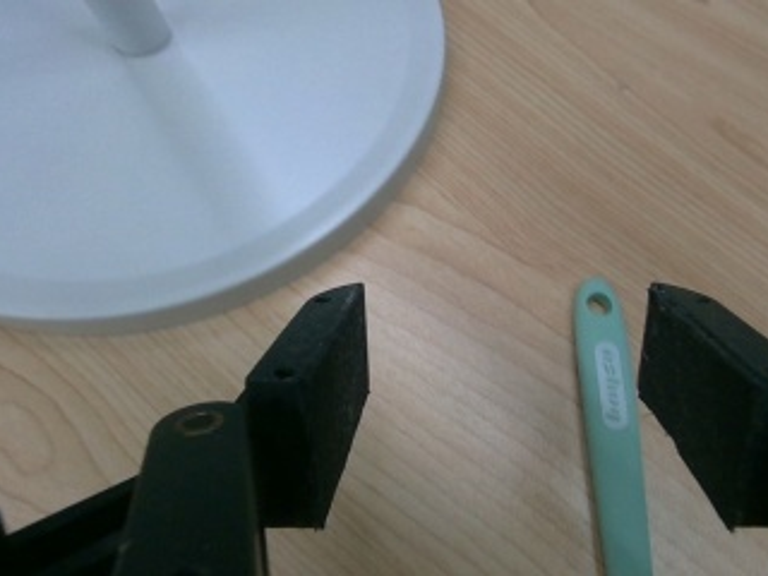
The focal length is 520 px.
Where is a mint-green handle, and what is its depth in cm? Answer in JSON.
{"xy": [610, 416], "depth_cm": 14.2}
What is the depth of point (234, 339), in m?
0.152
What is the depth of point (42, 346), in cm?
14.8
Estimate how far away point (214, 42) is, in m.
0.181
